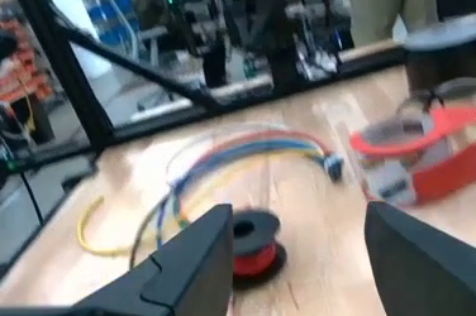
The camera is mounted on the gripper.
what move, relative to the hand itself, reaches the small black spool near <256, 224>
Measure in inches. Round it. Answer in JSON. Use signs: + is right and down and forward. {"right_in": -1, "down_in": 5, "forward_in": 8}
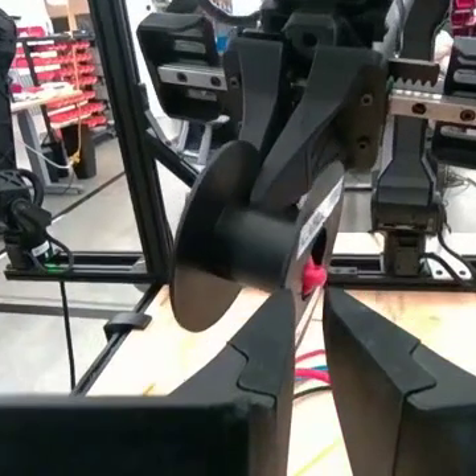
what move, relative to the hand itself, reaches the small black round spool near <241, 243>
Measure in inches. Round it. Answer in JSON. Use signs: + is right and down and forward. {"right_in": -1, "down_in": 0, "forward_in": 1}
